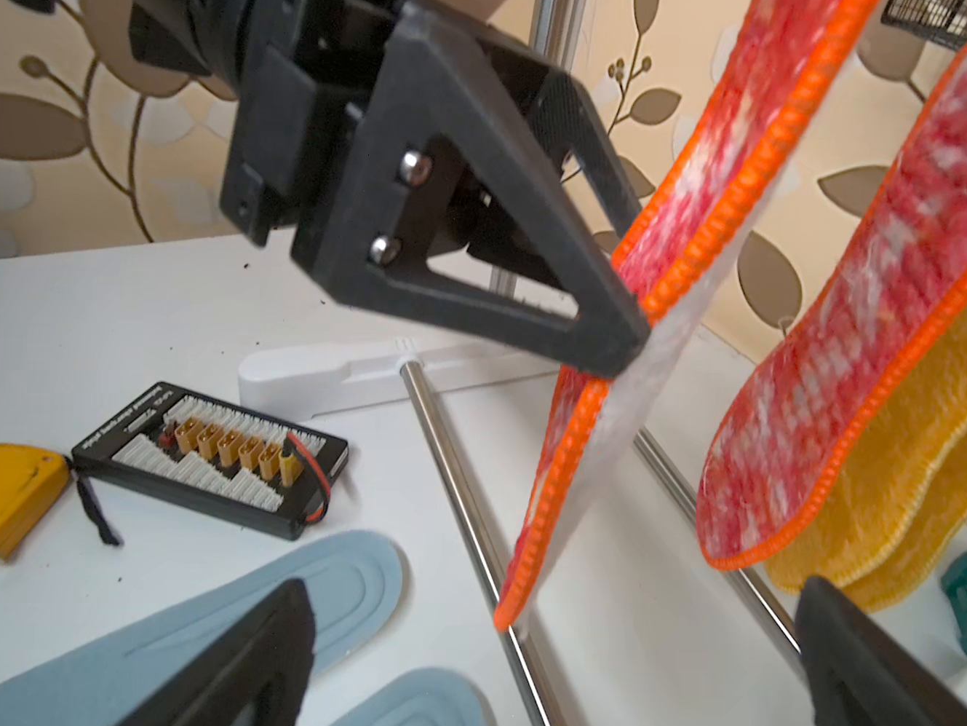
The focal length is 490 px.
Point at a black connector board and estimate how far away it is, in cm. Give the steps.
Position in the image: (187, 448)
Endpoints: (105, 422), (329, 494)
Size in the image = √((329 - 105)² + (494 - 422)²) = 235 px
Actual size ≈ 16.1 cm
Depth = focal length · actual size / size in the image = 490 · 16.1 / 235 = 33.6 cm
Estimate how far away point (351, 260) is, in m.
0.114
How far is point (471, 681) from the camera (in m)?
0.270
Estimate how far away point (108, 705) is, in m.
0.229
